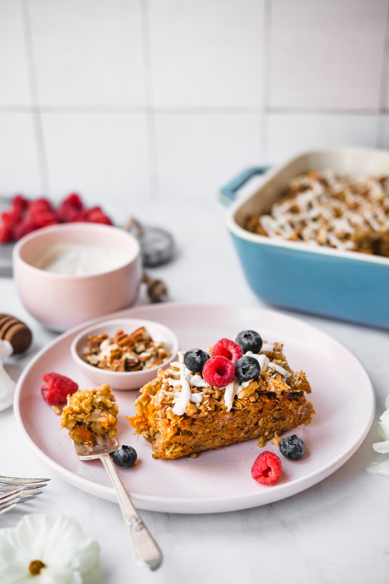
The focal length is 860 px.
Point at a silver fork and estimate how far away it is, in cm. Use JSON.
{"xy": [125, 503], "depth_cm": 48.0}
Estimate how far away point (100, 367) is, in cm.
59.7
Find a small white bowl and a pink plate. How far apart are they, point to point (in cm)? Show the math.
Small white bowl: pixel (122, 375), depth ≈ 57.9 cm
Pink plate: pixel (229, 462), depth ≈ 52.8 cm
Difference in the image plane ≈ 8.5 cm
Depth difference = 57.9 − 52.8 = 5.1 cm
Distance = √(difference in the image plane² + depth difference²) = √(8.5² + 5.1²) = 9.9 cm
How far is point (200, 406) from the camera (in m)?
0.522
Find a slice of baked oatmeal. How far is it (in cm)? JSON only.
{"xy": [220, 409], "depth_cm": 52.5}
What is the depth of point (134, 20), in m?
0.875
